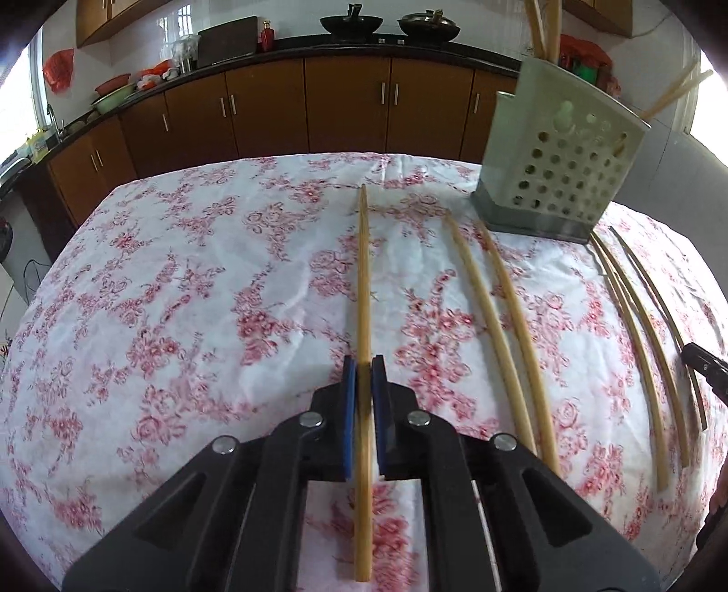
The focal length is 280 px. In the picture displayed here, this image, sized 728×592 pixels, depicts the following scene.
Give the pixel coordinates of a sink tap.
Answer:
[53,119]

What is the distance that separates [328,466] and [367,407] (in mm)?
57

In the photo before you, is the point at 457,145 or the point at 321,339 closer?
the point at 321,339

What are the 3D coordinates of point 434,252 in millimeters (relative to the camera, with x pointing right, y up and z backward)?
(49, 30, -184)

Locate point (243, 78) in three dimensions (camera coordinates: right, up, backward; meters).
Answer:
(-0.541, 0.994, -0.892)

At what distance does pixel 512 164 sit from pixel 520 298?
0.312ft

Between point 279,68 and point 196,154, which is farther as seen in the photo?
point 196,154

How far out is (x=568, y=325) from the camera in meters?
0.148

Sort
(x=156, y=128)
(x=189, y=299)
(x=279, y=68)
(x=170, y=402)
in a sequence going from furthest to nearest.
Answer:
(x=156, y=128) > (x=279, y=68) > (x=189, y=299) > (x=170, y=402)

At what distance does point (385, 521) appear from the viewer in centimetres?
8.6

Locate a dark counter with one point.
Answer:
(318,46)

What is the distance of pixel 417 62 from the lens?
870mm

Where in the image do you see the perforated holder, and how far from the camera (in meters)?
[559,168], 0.154 meters

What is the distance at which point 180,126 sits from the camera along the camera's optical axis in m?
1.022

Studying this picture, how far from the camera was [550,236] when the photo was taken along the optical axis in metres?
0.205

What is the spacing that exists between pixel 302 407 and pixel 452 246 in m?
0.144

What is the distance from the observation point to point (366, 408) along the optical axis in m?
0.117

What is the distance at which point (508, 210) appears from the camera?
0.633 ft

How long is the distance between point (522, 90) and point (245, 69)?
51.75 inches

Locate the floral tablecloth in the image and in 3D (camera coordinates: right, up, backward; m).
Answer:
[181, 296], at (-0.117, 0.000, -0.154)

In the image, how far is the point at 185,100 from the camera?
0.918 metres
